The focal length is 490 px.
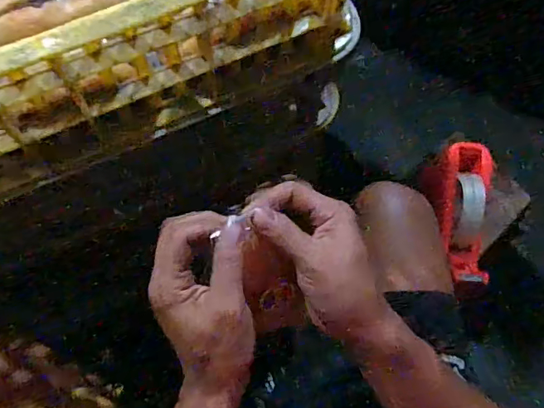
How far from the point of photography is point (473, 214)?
2.042 feet

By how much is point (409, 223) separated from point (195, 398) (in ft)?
1.158

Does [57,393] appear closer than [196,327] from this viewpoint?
No

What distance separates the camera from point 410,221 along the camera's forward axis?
588 millimetres

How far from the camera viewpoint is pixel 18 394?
1.349 feet

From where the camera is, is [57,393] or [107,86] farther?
[57,393]

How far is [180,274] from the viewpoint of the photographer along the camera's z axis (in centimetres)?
32.6

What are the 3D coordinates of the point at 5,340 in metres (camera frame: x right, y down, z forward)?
(-0.224, 0.115, 0.413)

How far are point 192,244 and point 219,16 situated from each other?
0.154 metres

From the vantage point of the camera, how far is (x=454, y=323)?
0.562 meters

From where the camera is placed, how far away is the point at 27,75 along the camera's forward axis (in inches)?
12.00

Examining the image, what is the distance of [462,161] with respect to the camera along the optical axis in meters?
0.655

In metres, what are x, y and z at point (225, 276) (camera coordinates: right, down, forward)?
(-0.032, 0.049, 0.331)

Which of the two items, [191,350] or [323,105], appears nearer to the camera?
[191,350]

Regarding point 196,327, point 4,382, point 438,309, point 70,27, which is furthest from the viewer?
point 438,309

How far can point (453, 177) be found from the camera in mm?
658

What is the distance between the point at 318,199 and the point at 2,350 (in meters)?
0.292

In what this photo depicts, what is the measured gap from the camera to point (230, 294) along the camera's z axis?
0.331m

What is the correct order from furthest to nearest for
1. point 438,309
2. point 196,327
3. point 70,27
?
1. point 438,309
2. point 196,327
3. point 70,27

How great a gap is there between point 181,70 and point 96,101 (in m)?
0.066

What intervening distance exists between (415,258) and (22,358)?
1.371 ft

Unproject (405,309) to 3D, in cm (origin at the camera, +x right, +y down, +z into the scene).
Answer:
(15.2, 12.1, 56.0)

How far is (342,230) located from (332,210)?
17 mm
